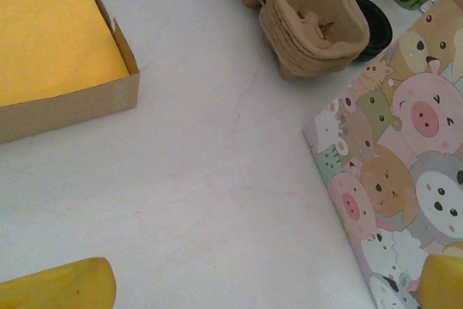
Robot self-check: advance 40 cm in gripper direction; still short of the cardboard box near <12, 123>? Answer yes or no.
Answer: No.
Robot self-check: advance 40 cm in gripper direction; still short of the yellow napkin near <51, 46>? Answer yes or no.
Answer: No.
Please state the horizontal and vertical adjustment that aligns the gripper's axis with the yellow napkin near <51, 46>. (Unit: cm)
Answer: 18.8 cm left, 2.5 cm up.
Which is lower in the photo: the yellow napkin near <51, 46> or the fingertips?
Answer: The fingertips.
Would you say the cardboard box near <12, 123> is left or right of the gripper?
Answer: Left.
